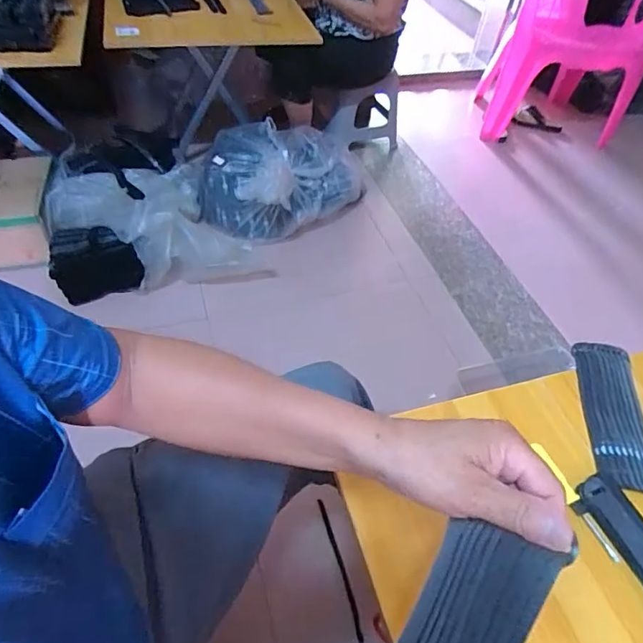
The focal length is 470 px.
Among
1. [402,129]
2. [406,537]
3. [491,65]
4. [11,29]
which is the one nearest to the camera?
[406,537]

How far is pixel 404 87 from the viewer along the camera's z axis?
7.418 ft

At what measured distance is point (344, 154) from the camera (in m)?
1.552

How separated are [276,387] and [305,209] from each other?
114.0cm

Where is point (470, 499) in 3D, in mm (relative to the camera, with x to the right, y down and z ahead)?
(91, 108, 299)

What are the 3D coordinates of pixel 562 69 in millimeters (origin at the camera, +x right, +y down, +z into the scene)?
(1034, -1083, 1958)

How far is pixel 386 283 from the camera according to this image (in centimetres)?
143.8

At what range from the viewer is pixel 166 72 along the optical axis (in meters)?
1.691

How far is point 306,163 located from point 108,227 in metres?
0.609

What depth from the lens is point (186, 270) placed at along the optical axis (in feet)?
4.184

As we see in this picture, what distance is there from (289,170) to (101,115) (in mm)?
699

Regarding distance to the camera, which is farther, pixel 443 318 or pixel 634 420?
pixel 443 318

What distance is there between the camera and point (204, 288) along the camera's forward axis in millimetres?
1364

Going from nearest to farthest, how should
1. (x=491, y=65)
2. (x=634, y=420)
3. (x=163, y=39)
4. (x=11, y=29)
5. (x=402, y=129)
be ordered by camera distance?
(x=634, y=420)
(x=11, y=29)
(x=163, y=39)
(x=491, y=65)
(x=402, y=129)

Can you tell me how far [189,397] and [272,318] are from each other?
108.4 cm

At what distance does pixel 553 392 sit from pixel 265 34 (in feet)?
4.005

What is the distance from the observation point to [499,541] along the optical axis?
0.315 metres

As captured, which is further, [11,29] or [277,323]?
[277,323]

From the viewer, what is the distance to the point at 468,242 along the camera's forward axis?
5.059ft

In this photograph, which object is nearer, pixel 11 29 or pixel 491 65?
pixel 11 29

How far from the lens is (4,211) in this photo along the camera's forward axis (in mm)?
1277

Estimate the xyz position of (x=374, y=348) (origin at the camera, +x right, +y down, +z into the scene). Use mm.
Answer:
(162, 78, 1448)

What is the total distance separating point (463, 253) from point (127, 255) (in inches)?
39.65
